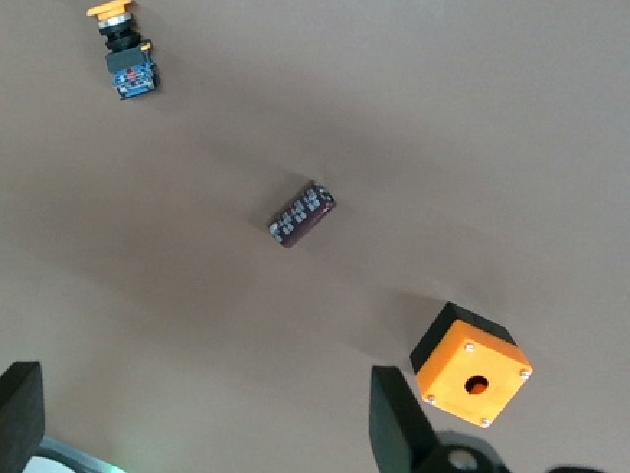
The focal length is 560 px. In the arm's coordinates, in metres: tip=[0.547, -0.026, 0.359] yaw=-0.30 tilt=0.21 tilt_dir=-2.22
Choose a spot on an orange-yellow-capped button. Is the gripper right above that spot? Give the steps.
Orange-yellow-capped button: pixel (123, 52)
Spot straight below the gripper: (260, 121)
Offset right in the image ≈ -0.114 m
Offset up in the image ≈ 0.064 m
Image right, in the arm's axes = (cos(yaw), sin(yaw)) = (cos(-0.30), sin(-0.30)) = (0.955, -0.296)
Image up, in the arm's axes = (-sin(yaw), cos(yaw)) = (0.296, 0.955)
Move = offset right × image right + offset up × image up = -0.114 × (0.955, -0.296) + 0.064 × (0.296, 0.955) = (-0.090, 0.095) m
Goal = tip + move = (0.547, -0.026) + (-0.090, 0.095) = (0.457, 0.069) m
Distance to move = √((-0.090)² + 0.095²) = 0.131 m
Lined up (within 0.02 m)? 0.131 ≥ 0.02, so no
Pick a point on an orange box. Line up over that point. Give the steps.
Orange box: pixel (472, 365)
Spot straight below the gripper: (260, 121)
Offset right in the image ≈ 0.194 m
Offset up in the image ≈ -0.211 m
Image right, in the arm's axes = (cos(yaw), sin(yaw)) = (cos(-0.30), sin(-0.30)) = (0.955, -0.296)
Image up, in the arm's axes = (-sin(yaw), cos(yaw)) = (0.296, 0.955)
Move = offset right × image right + offset up × image up = 0.194 × (0.955, -0.296) + (-0.211) × (0.296, 0.955) = (0.123, -0.259) m
Goal = tip + move = (0.547, -0.026) + (0.123, -0.259) = (0.670, -0.285) m
Distance to move = √(0.123² + (-0.259)²) = 0.287 m
Lined up before the move (within 0.02 m)? 0.287 ≥ 0.02, so no
